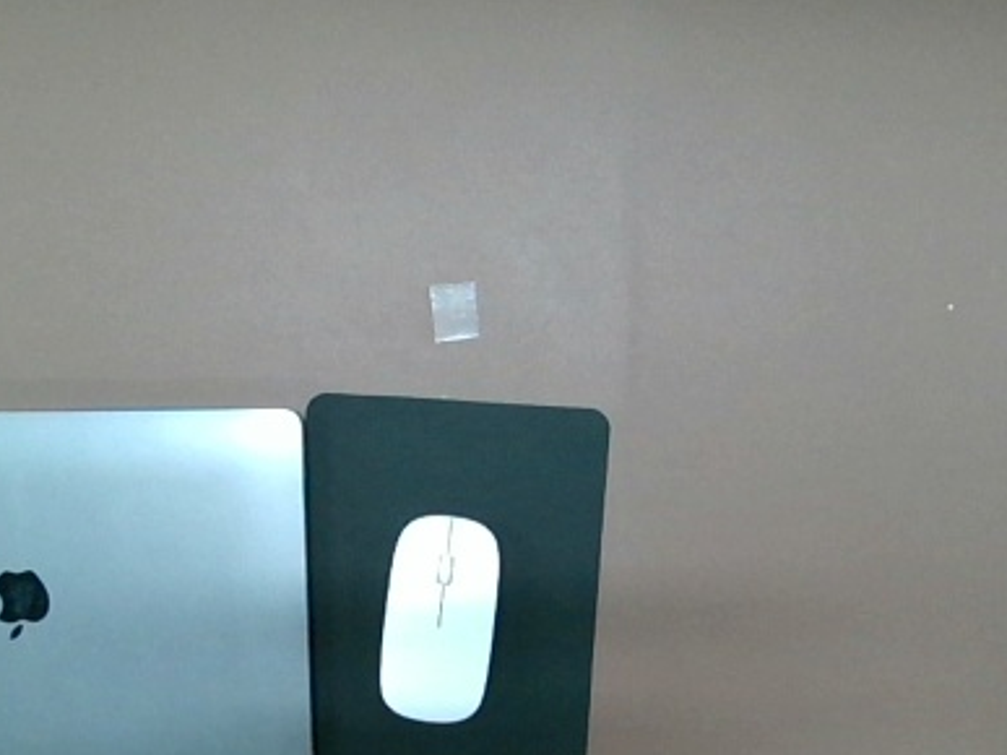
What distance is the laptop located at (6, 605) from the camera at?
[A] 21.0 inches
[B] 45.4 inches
A

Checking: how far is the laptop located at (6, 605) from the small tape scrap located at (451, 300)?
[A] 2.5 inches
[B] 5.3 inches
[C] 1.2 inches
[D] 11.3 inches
D

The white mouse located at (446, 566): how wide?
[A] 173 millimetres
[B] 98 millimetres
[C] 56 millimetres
C

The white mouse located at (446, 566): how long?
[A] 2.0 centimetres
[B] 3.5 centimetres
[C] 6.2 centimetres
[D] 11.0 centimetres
D

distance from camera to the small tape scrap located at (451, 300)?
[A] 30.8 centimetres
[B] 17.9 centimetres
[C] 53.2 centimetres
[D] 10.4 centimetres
C

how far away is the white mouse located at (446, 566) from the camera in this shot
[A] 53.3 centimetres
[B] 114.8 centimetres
A

